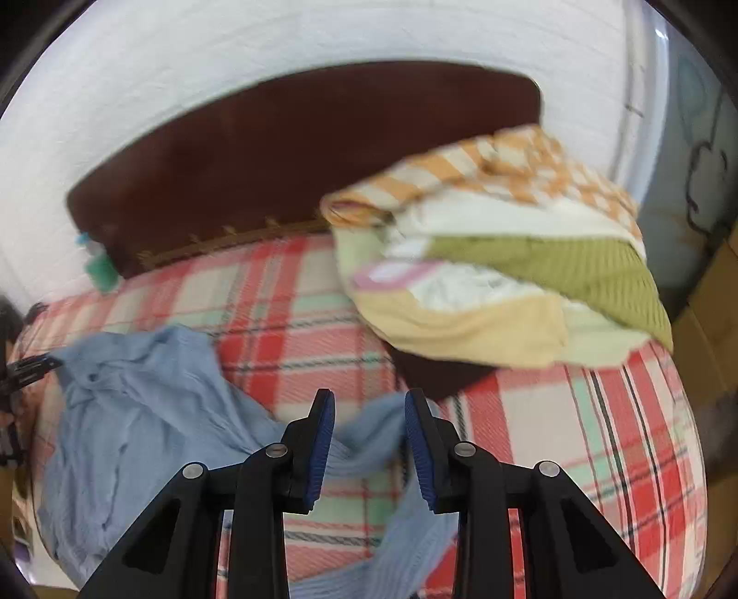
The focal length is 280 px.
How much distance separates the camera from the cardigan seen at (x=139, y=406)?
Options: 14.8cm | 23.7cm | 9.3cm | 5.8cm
23.7cm
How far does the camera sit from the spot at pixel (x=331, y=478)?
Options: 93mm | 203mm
203mm
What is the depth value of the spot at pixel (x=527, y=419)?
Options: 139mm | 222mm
222mm
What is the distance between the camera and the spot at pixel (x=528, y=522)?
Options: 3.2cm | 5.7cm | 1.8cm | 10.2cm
5.7cm
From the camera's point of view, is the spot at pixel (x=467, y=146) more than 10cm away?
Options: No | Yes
Yes
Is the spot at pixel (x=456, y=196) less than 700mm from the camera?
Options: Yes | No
Yes
